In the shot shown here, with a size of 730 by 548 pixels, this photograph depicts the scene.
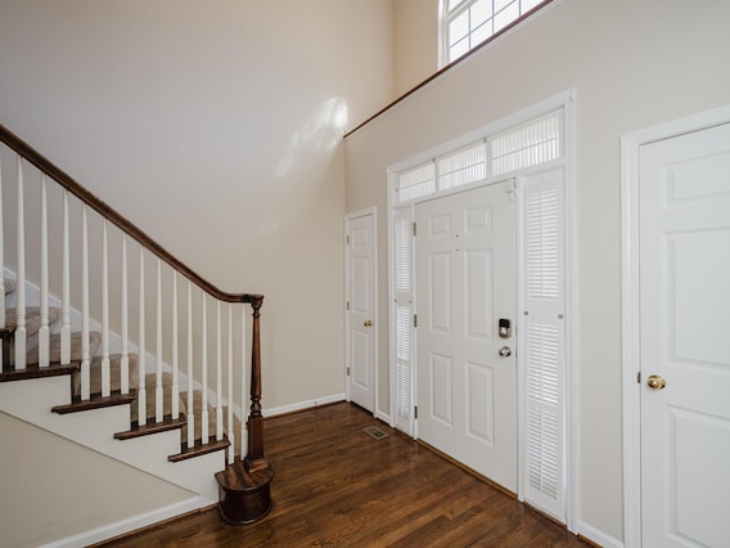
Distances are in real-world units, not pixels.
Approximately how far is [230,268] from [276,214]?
0.75 m

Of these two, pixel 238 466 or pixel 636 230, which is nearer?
pixel 636 230

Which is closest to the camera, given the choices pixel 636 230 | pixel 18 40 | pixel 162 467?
pixel 636 230

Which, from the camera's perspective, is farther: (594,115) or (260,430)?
(260,430)

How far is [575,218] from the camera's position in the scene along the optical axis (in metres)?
1.95

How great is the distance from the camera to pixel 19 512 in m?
1.75

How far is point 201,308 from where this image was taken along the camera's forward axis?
3.31 m

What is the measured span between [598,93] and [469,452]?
8.14 ft

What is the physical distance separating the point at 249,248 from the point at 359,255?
1171 millimetres

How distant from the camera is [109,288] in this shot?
293 centimetres

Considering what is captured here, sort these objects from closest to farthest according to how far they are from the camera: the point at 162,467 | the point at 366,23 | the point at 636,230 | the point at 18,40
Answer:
the point at 636,230
the point at 162,467
the point at 18,40
the point at 366,23

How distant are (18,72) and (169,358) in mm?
2553

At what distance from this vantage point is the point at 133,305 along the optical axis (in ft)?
9.84

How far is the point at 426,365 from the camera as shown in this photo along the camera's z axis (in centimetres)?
297

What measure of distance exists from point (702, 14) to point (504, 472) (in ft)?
8.81

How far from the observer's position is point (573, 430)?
1959mm

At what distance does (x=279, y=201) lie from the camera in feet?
12.1

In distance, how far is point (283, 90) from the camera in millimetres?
3670

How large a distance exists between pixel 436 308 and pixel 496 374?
2.34 ft

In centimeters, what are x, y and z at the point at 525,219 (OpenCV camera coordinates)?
(104, -35, 222)

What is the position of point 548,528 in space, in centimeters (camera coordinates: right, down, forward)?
(106, 148, 199)

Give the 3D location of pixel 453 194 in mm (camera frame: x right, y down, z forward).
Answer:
(694, -624, 2702)

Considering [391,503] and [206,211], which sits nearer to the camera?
[391,503]
